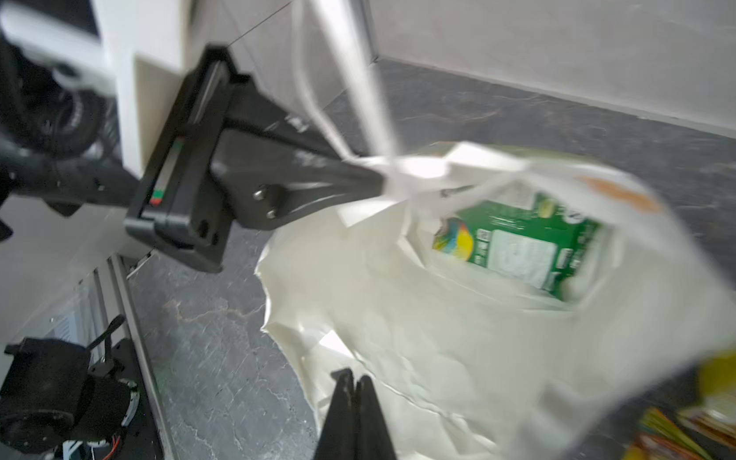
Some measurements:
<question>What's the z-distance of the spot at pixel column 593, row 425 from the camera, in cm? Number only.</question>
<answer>26.4</answer>
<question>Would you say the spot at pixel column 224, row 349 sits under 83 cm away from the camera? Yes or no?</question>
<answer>Yes</answer>
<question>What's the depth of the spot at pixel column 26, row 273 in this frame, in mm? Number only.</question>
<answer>501</answer>
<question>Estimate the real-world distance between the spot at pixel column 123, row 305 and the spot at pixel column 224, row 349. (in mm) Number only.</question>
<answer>243</answer>
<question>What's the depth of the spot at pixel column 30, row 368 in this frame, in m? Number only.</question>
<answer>0.288</answer>
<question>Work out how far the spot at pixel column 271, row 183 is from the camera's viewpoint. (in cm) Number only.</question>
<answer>13.8</answer>
